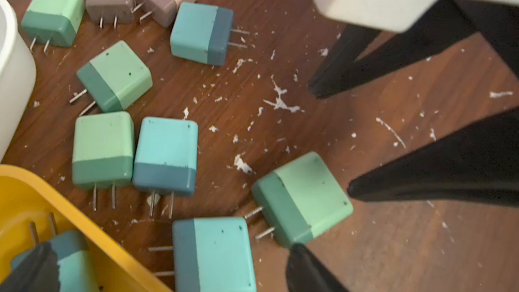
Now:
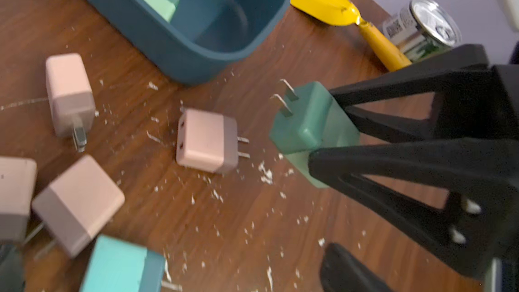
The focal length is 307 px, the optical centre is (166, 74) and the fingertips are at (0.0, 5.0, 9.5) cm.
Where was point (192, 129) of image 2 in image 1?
out of view
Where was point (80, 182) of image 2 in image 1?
out of view
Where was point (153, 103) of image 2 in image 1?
out of view
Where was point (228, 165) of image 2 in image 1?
out of view
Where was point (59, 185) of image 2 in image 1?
out of view
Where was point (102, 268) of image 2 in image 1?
[185, 16]
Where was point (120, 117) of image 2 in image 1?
out of view
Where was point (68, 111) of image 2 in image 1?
out of view
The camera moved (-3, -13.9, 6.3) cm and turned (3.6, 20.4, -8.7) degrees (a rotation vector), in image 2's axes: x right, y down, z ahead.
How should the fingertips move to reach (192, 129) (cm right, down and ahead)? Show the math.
Same point in image 1: out of view, so can't triangulate
Depth by eye ≈ 24.4 cm
Right of the camera ≈ 2.1 cm
Down from the camera ≈ 4.1 cm
Offset = (right, down, depth) − fingertips = (2.1, 4.1, 24.4) − (0.0, 5.0, 9.5) = (2.1, -0.9, 14.9) cm
Is that point where the fingertips would close? no
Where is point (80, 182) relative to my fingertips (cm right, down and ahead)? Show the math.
Same point in image 1: out of view, so can't triangulate
Depth by eye ≈ 19.8 cm
Right of the camera ≈ -5.6 cm
Down from the camera ≈ 6.5 cm
Offset = (right, down, depth) − fingertips = (-5.6, 6.5, 19.8) − (0.0, 5.0, 9.5) = (-5.6, 1.5, 10.3) cm
Is that point where the fingertips would close? no
